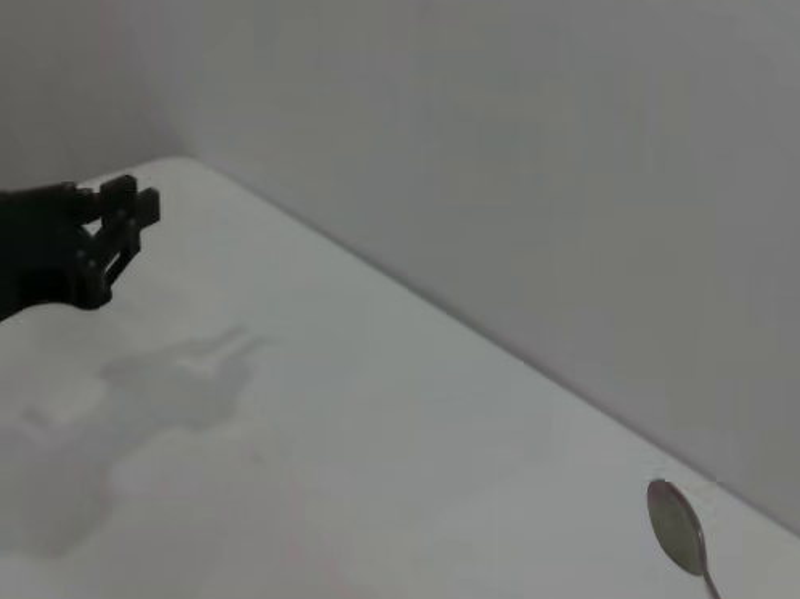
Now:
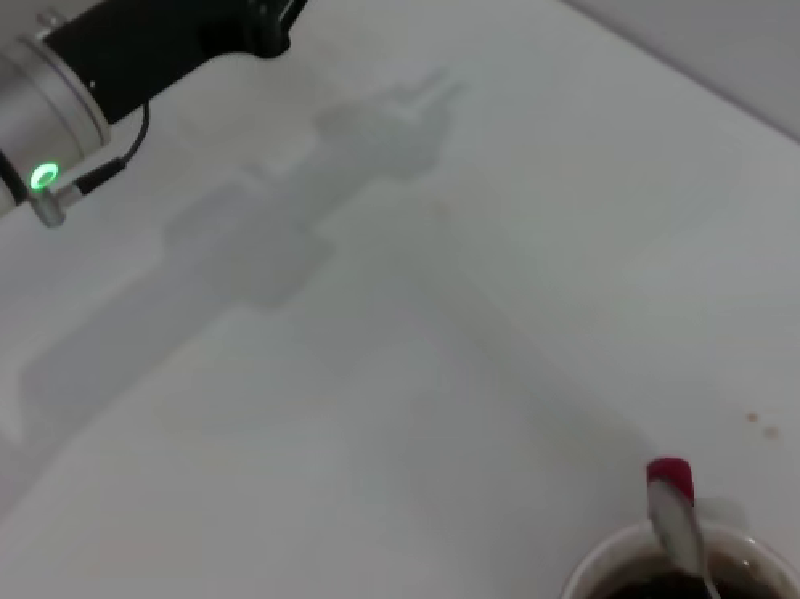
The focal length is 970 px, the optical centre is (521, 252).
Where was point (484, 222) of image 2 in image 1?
[283, 473]
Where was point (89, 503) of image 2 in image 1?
out of view
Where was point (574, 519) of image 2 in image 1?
out of view
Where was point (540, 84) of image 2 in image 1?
[341, 344]
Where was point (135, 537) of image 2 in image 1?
out of view
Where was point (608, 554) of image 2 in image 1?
out of view
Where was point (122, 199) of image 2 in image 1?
out of view
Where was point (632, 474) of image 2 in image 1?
out of view
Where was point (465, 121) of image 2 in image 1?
[266, 375]
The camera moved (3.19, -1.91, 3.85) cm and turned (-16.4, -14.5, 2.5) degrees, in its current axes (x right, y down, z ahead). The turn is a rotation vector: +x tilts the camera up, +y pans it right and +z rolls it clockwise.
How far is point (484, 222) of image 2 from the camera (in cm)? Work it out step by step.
Same point in image 1: (283, 473)
Lens distortion: small
Without the rotation = (283, 473) rotated by (16.4, 14.5, -2.5) degrees = (541, 192)
Shift in x = 541 − 484 = 57 px
Pixels from centre = 541 − 521 = 20 px
Depth = (focal length × move right − pixels from centre × move ahead) ÷ shift = (970 × 3.19 − 20 × 3.85) ÷ 57 = (3094.3 − 77) ÷ 57 = 3017.3 ÷ 57 = 52.9 cm
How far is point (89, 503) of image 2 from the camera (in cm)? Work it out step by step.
Same point in image 1: out of view, so can't triangulate
Depth ≈ 43.7 cm
